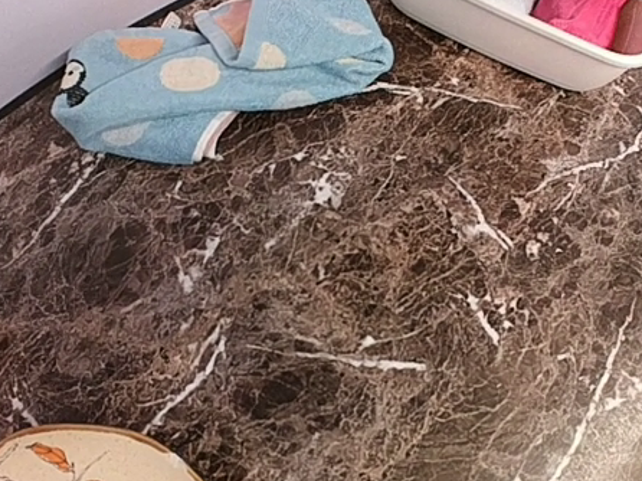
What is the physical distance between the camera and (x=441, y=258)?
1.116ft

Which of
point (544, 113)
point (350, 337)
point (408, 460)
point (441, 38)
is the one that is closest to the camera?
point (408, 460)

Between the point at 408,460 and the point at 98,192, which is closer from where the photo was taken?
the point at 408,460

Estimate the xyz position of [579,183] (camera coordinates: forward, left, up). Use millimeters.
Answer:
(372, -214, 49)

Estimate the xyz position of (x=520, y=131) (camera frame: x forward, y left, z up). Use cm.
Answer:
(38.7, -16.7, 9.3)

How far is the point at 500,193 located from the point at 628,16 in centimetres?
26.1

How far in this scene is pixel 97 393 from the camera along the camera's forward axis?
0.29 meters

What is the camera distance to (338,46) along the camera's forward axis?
0.36 m

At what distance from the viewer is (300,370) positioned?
306 mm

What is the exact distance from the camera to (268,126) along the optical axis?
0.38 m

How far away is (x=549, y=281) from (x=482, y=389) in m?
0.10

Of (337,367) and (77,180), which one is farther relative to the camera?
(77,180)

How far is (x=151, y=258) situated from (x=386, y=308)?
0.17 metres

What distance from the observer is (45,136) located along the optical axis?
367mm

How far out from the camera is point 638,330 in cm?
32.4

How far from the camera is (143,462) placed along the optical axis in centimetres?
26.1

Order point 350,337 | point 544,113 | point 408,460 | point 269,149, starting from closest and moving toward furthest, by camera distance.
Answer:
1. point 408,460
2. point 350,337
3. point 269,149
4. point 544,113

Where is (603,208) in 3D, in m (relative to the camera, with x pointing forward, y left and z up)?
(0.364, -0.234, 0.029)

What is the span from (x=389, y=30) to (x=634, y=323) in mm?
327

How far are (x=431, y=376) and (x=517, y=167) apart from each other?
18.2cm

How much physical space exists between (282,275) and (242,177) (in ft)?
0.27

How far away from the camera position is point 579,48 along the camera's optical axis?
1.088 ft

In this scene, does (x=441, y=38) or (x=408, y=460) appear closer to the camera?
(x=408, y=460)
